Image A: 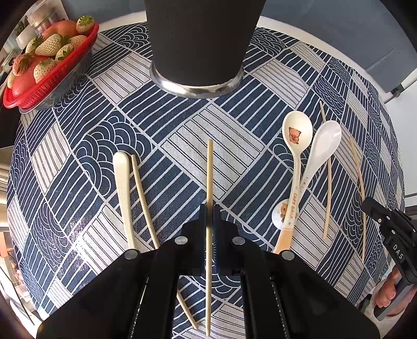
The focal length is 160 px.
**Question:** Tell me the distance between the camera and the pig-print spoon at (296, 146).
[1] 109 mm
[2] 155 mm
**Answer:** 2

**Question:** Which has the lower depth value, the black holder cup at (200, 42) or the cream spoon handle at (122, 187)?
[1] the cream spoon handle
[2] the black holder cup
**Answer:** 2

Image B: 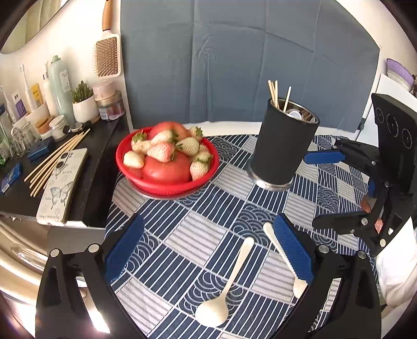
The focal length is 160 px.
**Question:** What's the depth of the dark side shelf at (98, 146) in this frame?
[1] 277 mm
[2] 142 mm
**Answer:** 1

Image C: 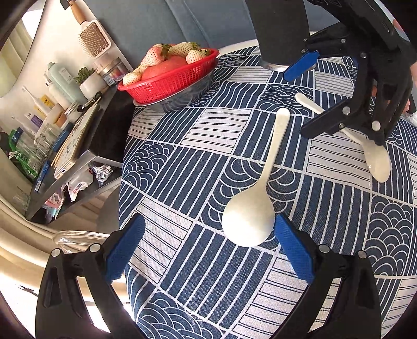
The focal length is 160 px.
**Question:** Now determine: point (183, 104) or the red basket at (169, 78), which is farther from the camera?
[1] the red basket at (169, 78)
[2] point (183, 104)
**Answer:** 2

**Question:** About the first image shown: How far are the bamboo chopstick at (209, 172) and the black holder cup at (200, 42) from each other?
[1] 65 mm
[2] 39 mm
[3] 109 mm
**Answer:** 3

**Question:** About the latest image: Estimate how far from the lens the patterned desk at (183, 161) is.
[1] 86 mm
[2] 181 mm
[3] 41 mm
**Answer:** 2

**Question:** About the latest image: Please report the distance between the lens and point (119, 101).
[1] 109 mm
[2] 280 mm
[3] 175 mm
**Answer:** 2

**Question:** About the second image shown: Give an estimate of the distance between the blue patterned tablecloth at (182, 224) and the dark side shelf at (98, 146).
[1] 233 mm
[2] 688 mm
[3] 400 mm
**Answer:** 1

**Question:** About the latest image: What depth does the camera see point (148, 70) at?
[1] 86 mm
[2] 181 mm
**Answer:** 2

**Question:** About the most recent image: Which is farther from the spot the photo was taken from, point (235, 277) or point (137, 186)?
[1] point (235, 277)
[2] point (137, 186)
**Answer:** 2

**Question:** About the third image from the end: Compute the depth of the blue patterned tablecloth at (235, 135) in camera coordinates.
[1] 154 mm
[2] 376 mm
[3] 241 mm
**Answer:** 1

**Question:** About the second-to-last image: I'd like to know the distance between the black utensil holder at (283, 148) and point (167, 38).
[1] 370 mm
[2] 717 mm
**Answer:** 1

